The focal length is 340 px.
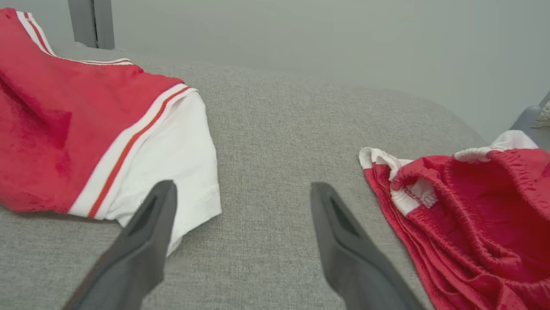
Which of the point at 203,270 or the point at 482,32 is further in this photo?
the point at 482,32

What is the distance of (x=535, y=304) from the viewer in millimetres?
191

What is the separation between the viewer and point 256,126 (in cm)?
28.6

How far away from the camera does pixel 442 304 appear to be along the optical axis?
0.641 feet

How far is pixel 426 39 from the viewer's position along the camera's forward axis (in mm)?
695

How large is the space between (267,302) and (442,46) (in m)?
0.691

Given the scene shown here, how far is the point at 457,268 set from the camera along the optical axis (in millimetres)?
209

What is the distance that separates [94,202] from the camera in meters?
0.173

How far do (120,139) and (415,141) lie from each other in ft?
0.849

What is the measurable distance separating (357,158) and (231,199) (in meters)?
0.118

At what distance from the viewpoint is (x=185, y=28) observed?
62.2 centimetres

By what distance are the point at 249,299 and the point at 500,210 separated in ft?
0.589

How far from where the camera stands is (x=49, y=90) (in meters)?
0.213

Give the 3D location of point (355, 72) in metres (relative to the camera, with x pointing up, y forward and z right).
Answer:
(0.166, 0.718, 0.161)

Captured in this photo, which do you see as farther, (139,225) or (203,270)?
(203,270)

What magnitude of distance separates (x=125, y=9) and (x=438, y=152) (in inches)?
21.86

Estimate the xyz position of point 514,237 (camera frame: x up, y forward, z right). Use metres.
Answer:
(-0.051, 0.225, 0.147)

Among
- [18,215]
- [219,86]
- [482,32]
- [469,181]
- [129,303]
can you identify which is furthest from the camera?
[482,32]

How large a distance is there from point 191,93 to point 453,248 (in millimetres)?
208

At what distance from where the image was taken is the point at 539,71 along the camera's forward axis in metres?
0.769

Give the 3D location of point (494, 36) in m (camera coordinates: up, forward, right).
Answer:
(0.228, 0.708, 0.422)

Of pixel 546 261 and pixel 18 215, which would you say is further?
pixel 546 261

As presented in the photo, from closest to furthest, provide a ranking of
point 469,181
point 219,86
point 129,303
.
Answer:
point 129,303 < point 469,181 < point 219,86
